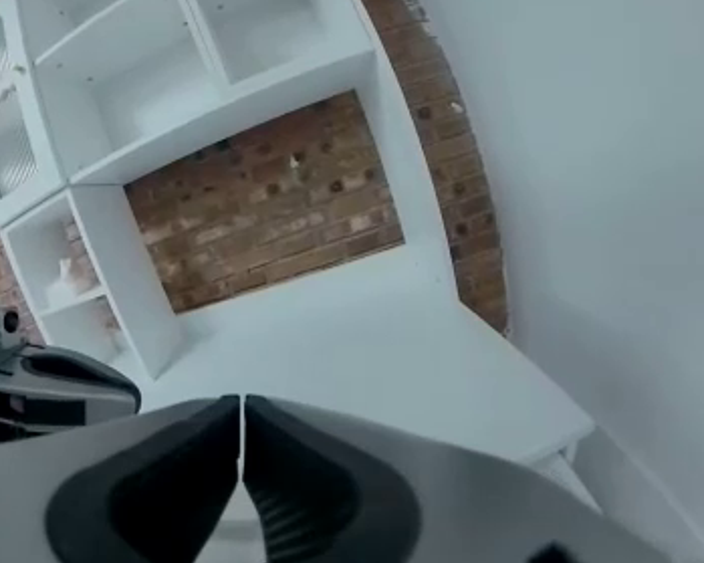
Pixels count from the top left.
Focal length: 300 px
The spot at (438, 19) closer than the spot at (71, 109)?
No.
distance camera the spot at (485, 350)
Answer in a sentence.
The range from the camera to the spot at (485, 350) is 0.490 m.
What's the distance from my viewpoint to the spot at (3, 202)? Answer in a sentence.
The range from the camera to the spot at (3, 202) is 0.397 m.
